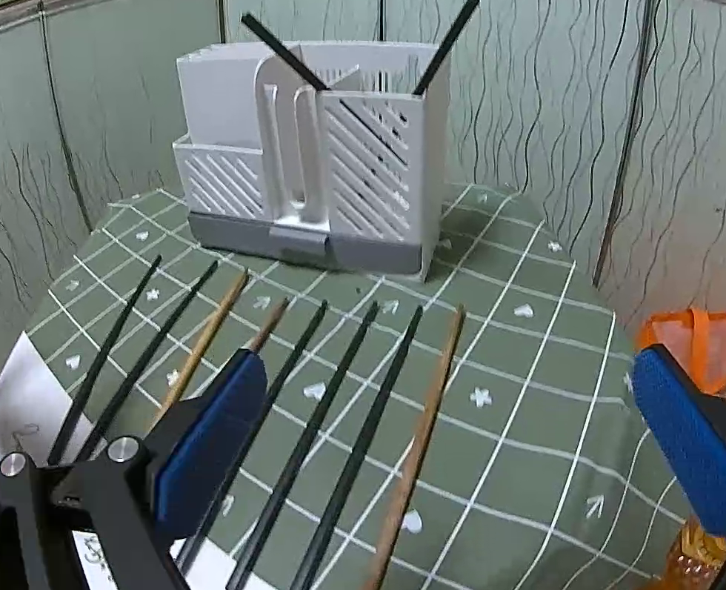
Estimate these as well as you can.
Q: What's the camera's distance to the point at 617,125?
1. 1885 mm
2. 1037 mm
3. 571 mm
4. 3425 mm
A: 3
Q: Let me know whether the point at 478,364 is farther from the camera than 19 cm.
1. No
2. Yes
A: 2
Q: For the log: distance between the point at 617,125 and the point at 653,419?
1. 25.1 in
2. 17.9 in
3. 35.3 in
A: 1
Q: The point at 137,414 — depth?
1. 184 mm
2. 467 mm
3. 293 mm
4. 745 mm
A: 3
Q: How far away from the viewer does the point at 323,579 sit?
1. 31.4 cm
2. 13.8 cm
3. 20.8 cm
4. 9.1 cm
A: 3
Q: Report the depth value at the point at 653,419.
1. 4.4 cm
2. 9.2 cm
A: 2
